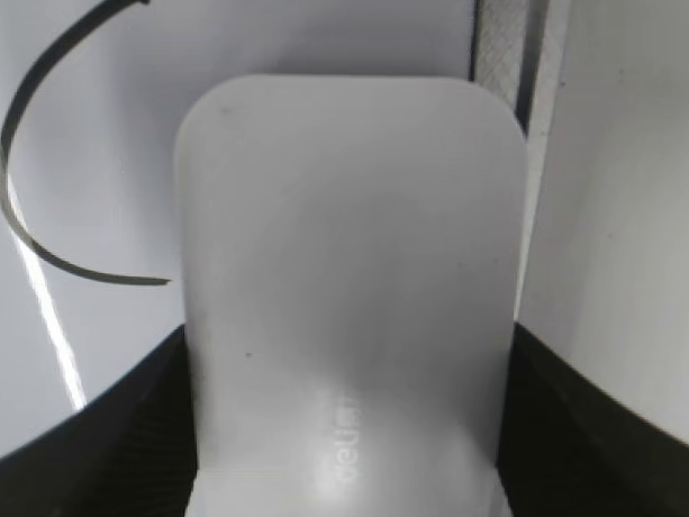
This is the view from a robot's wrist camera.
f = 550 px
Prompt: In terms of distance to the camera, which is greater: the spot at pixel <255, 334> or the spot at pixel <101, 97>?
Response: The spot at pixel <101, 97>.

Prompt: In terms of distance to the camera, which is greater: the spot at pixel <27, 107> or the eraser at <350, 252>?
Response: The spot at pixel <27, 107>.

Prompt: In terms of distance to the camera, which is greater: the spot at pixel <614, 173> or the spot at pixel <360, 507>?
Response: The spot at pixel <614, 173>.

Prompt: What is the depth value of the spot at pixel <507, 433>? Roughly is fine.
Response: Around 11 centimeters.

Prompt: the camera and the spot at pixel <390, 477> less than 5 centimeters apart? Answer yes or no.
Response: No.

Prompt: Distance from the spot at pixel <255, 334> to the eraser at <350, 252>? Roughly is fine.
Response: Around 2 centimeters.

